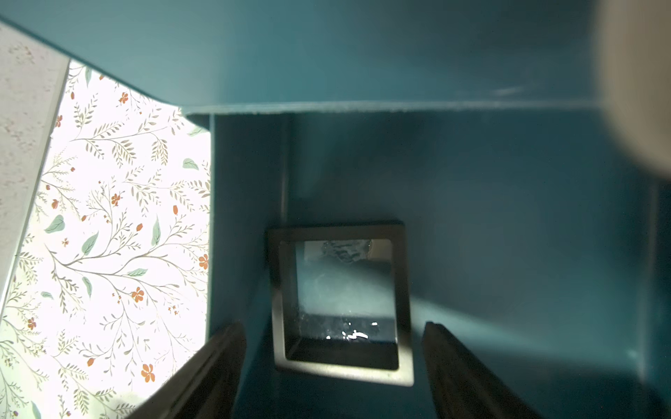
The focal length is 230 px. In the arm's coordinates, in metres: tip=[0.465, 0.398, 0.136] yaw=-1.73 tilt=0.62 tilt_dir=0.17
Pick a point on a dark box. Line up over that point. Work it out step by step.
Dark box: at (341, 297)
Spot straight below the gripper: (348, 312)
Gap right in the picture: about -0.003 m
Gap up in the picture: about 0.008 m
Picture right, in the arm's axes = (cos(yaw), sin(yaw)) = (cos(-1.73), sin(-1.73)) = (-0.159, -0.987)
Picture up, in the arm's axes = (-sin(yaw), cos(yaw)) = (0.987, -0.159)
Move = gap right * picture right + gap up * picture up = -0.003 * (-0.159, -0.987) + 0.008 * (0.987, -0.159) = (0.008, 0.002) m
Goal = tip + move = (0.465, 0.398) + (0.008, 0.002) = (0.473, 0.400) m
Distance to move = sqrt(0.008^2 + 0.002^2) = 0.008 m
Lined up before the move (within 0.02 m)? 0.008 < 0.02, so yes
